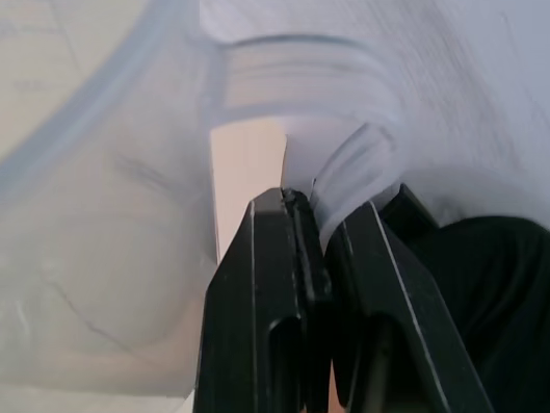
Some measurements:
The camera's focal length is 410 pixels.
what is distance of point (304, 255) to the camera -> 2.6 inches
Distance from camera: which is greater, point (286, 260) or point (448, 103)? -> point (448, 103)
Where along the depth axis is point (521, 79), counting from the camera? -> 23.4 inches
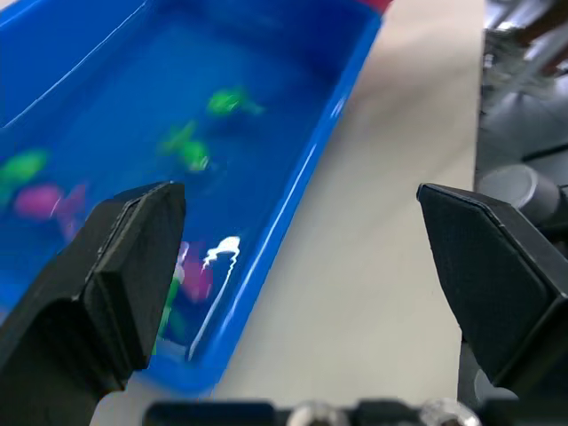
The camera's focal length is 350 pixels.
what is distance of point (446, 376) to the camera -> 8.6 inches
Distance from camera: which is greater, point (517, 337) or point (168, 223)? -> point (168, 223)
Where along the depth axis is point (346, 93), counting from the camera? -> 9.1 inches
